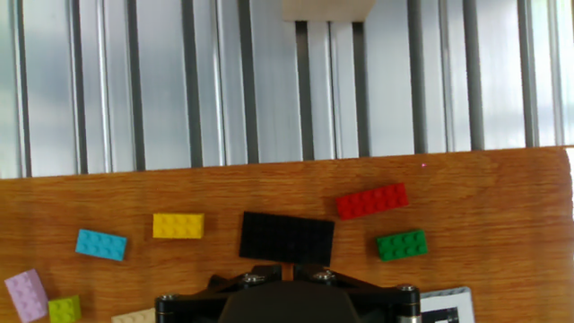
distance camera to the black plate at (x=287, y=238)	0.282 meters
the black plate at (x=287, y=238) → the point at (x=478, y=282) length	0.140 meters
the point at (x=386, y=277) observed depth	0.288 meters
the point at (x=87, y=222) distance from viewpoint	0.285 meters
